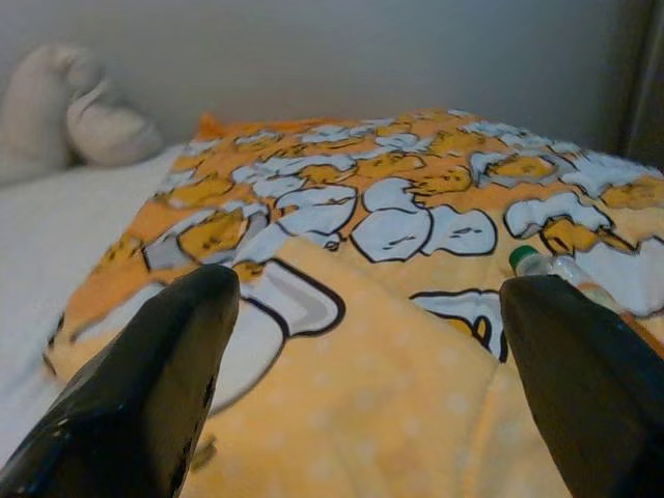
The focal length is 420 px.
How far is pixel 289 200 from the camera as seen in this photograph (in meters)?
0.695

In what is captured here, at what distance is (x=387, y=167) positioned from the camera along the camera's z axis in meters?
0.799

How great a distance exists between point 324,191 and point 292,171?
0.148 metres

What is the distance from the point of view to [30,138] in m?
1.050

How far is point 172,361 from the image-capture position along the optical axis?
6.5 centimetres

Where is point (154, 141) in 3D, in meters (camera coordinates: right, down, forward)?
(-0.487, -0.291, 1.131)

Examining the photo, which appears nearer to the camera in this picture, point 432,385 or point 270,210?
point 432,385

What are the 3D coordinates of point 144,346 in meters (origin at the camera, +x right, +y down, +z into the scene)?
(-0.029, 0.015, 0.065)

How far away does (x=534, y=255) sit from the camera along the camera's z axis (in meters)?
0.406

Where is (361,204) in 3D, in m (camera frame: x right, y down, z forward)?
(0.039, -0.068, 0.637)

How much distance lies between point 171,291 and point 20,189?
45.00 inches

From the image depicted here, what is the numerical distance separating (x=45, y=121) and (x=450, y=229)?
106.1 centimetres

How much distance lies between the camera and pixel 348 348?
10.74 inches

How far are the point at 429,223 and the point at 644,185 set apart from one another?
316 millimetres

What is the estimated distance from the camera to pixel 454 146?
0.857 meters

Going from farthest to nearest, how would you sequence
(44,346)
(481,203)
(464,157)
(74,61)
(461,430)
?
(74,61), (464,157), (481,203), (44,346), (461,430)

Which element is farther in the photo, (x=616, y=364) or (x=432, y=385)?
(x=432, y=385)

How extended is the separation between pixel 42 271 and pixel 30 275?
0.047 ft

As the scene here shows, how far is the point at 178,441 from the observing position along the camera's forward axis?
0.070m

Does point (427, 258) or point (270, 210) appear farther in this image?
point (270, 210)

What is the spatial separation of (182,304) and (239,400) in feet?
0.710

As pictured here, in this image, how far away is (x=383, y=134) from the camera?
1.051m

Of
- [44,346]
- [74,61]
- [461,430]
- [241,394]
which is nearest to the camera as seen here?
[461,430]
